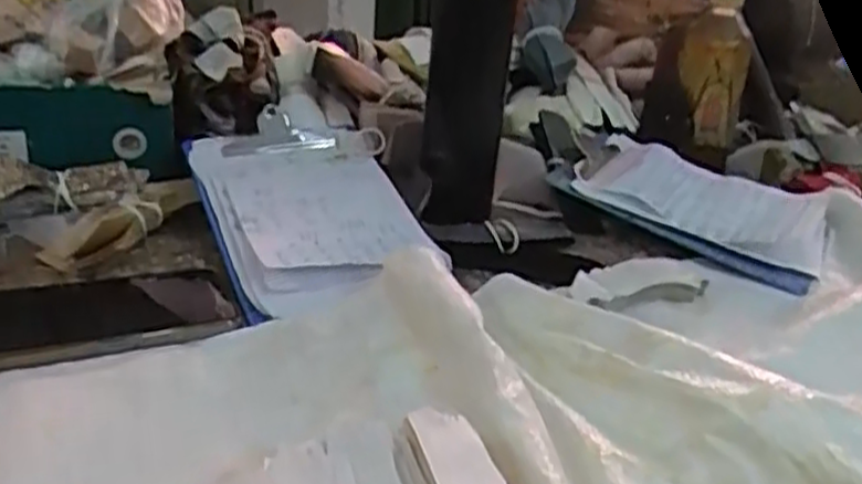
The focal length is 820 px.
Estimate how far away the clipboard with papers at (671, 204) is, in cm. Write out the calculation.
Edges: (553, 171), (824, 252)
True span ≈ 25.0 cm
Apparent span = √((824 - 553)² + (252 - 171)²) = 283 px
Depth = focal length · true span / apparent span = 820 · 25.0 / 283 = 72.4 cm
